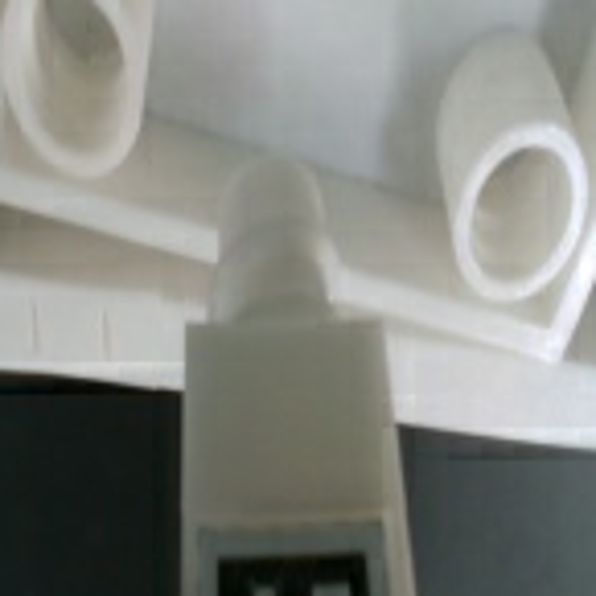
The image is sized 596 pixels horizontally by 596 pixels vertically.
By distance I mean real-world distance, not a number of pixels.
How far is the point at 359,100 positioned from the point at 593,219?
6.5 centimetres

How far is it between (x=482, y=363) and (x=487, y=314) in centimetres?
1.0

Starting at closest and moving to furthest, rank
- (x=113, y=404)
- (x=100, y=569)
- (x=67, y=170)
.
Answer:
1. (x=67, y=170)
2. (x=113, y=404)
3. (x=100, y=569)

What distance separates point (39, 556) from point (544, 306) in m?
0.205

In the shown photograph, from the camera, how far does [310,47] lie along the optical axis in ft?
0.593

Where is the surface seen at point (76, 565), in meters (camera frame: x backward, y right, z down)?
(-0.271, -0.095, 0.064)

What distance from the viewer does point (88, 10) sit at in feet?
0.567

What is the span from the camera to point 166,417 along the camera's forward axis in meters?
0.238

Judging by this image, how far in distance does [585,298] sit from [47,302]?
0.494 ft

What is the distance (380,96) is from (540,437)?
7.8 cm

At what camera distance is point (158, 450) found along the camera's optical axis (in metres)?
0.245

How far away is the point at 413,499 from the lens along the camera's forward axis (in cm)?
26.2

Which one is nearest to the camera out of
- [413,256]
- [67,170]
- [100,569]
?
[67,170]

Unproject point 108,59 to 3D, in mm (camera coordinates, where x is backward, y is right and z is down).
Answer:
(-177, -52, -37)

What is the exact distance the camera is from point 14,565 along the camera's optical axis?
10.62 inches

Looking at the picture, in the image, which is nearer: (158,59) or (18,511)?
(158,59)

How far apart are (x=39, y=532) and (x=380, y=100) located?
0.568 feet

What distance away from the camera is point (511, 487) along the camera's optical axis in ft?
0.852

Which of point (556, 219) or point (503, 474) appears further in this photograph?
point (503, 474)

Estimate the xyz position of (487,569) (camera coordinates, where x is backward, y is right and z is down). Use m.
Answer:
(-0.281, 0.081, 0.065)

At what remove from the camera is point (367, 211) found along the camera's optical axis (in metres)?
0.191

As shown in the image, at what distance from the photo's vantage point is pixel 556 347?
19.5 centimetres

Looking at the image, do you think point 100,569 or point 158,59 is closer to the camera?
point 158,59
